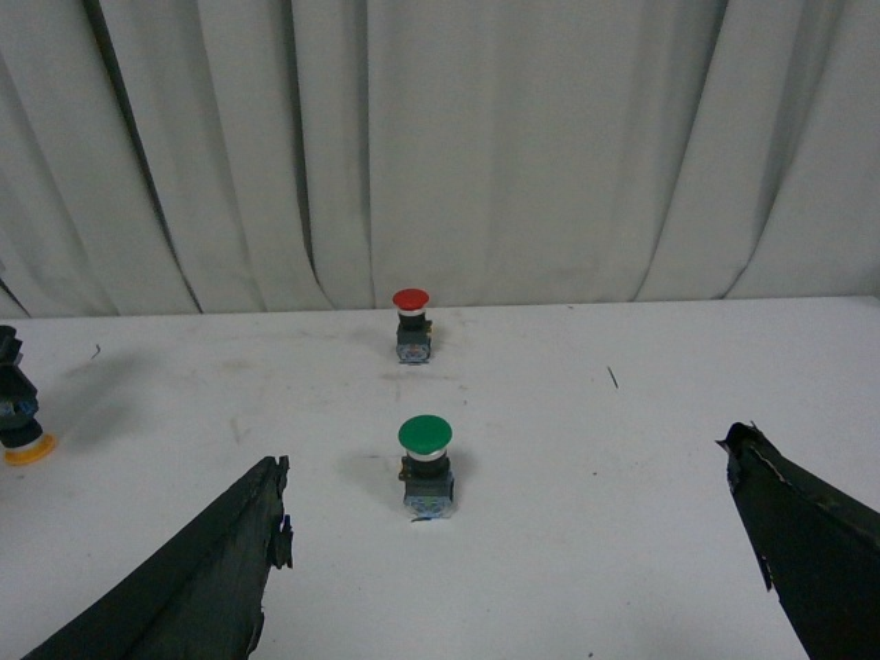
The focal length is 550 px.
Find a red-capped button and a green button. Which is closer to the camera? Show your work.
Red-capped button: at (410, 299), depth: about 56.8 cm
Green button: at (422, 433), depth: about 38.4 cm
Comparison: 38.4 < 56.8
Closer: green button
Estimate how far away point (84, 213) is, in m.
0.612
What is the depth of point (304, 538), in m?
0.403
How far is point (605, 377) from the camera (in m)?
0.565
